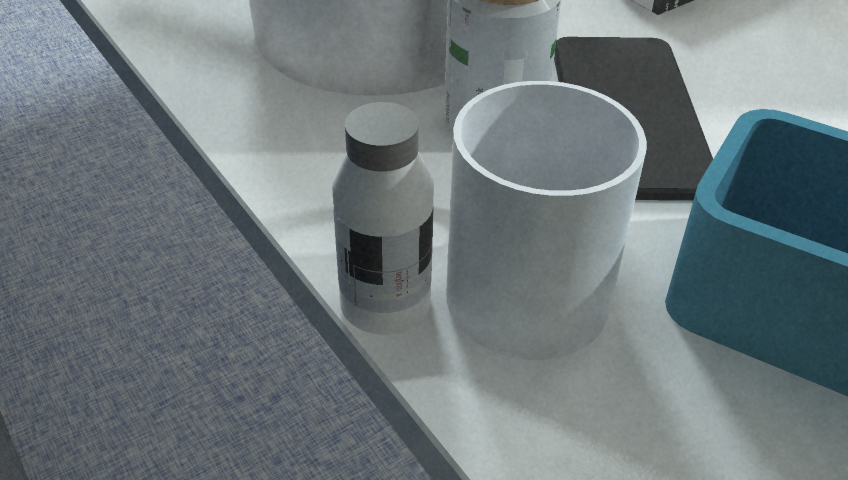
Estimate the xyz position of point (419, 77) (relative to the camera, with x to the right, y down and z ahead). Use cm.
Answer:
(-0.3, -10.1, 56.9)

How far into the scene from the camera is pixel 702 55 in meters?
0.612

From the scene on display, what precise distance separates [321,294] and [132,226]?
1332mm

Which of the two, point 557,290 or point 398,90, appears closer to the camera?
point 557,290

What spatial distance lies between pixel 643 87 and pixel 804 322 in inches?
8.61

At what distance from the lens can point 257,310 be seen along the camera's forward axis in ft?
5.043

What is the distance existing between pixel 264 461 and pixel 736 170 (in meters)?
1.019

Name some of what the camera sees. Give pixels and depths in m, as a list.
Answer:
- mug (538, 240): 0.368 m

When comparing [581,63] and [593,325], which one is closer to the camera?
[593,325]

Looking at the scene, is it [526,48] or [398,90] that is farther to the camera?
[398,90]

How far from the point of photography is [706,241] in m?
0.397

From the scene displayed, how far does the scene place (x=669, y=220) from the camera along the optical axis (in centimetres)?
48.9

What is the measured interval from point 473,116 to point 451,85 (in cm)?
12.5

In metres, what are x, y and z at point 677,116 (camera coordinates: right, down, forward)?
(0.150, -0.073, 0.545)

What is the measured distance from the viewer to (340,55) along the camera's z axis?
55.3 centimetres

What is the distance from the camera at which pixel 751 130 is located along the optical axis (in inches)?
17.27

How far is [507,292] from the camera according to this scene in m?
0.392

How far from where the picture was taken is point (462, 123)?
388 mm
